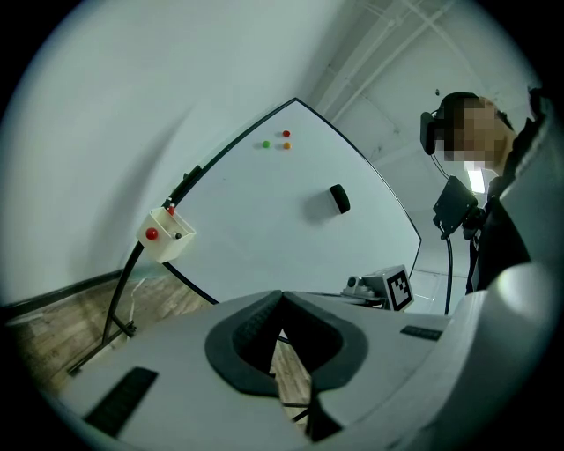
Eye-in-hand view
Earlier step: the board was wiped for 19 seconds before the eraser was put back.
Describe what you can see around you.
A large whiteboard on a stand carries three small coloured magnets and a black eraser-like object, with a small pale box attached at its left edge. A person wearing a headset stands on the right, and there is a white device with a black-and-white square marker near the bottom of the board. The room has pale walls and a wood-look floor.
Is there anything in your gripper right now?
No, the gripper's jaws look empty and aren't holding anything.
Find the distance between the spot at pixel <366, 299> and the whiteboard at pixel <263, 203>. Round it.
15 inches
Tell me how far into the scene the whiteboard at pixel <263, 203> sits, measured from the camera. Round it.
17 inches
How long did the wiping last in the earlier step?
19 seconds
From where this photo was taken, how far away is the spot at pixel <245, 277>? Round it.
16 inches
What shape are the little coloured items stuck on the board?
They look like small round dots.
